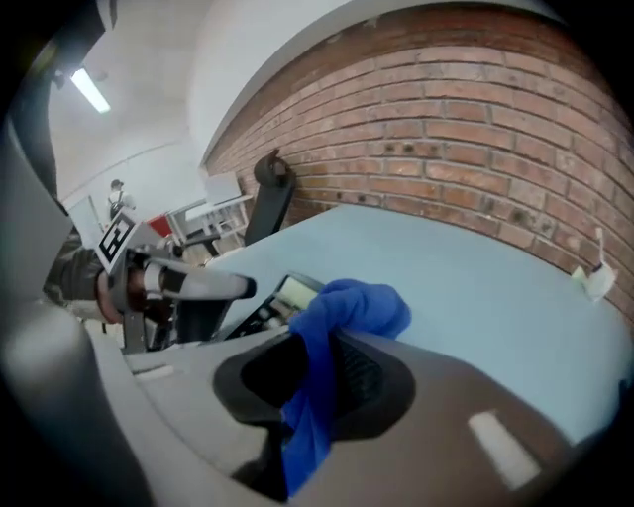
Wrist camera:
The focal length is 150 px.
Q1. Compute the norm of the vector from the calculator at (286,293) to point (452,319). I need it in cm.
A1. 22.3cm

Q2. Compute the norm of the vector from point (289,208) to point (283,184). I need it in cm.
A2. 33.5cm

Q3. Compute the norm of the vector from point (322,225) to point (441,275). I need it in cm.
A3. 32.4cm

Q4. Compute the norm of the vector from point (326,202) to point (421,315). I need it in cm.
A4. 61.9cm

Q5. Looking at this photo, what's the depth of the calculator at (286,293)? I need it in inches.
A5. 7.0in

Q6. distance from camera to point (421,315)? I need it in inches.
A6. 6.6in

